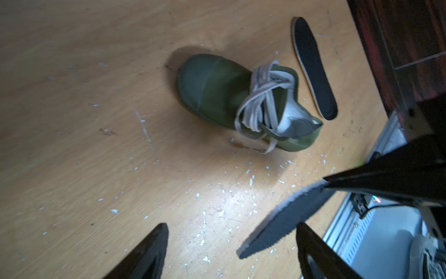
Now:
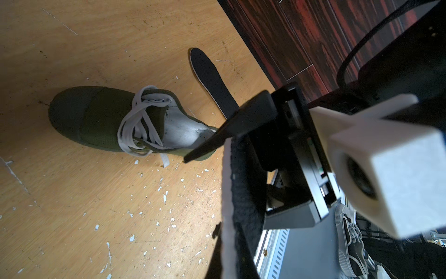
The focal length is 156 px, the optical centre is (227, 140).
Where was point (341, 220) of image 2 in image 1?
[420, 254]
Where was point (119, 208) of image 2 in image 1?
[215, 182]
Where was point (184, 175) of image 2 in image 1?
[269, 163]
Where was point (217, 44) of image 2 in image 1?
[321, 14]
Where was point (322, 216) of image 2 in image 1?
moved
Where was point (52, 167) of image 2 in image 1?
[171, 131]
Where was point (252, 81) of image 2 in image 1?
[350, 65]
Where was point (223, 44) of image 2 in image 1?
[327, 14]
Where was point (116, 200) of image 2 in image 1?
[213, 174]
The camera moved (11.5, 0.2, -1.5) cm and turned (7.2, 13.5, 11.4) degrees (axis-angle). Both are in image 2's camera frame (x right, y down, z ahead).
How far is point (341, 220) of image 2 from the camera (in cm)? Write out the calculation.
Match in image 1: (420, 254)
Lens distortion: small, but non-square pixels can throw off triangulation
Depth by eye ≈ 69.4 cm
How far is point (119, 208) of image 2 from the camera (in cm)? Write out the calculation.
Match in image 1: (215, 182)
Lens distortion: small
Without the rotation = (215, 182) rotated by (-7.2, -13.5, -11.4) degrees = (187, 212)
Parallax in x = 187 - 119 = 68 px
Pixels from centre = 187 - 227 = -40 px
Depth = (focal length × move right - pixels from centre × move ahead) / parallax = (156 × 11.5 - (-40) × (-1.5)) / 68 = (1794 - 60) / 68 = 1734 / 68 = 25.5 cm
